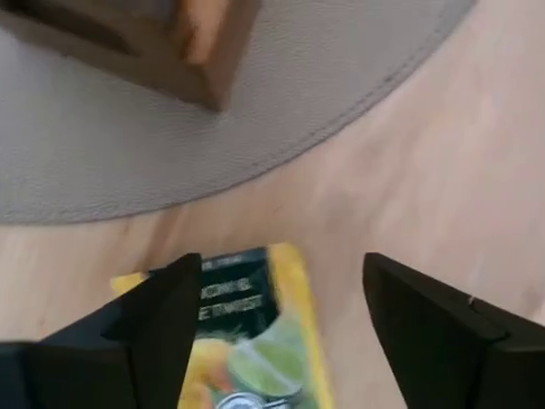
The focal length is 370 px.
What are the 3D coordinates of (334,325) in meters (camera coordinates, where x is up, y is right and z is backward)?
(-0.043, 0.022, -0.131)

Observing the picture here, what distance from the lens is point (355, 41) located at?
127 millimetres

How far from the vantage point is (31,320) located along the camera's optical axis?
0.124 meters

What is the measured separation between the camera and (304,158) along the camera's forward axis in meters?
0.128

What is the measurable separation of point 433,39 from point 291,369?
0.124m

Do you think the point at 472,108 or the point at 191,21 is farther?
the point at 472,108

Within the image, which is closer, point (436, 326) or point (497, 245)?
point (436, 326)

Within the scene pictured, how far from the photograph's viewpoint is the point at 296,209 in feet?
0.422

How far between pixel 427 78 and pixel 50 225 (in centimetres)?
14.1

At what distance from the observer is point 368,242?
0.429 feet

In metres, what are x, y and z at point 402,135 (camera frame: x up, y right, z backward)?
(0.024, 0.045, -0.130)

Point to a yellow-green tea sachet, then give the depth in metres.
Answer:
(239, 331), 0.124 metres

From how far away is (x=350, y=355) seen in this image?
0.132 m

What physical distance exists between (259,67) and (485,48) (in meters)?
0.079

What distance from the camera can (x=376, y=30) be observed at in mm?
128

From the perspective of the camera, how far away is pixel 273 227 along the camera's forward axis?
0.422ft
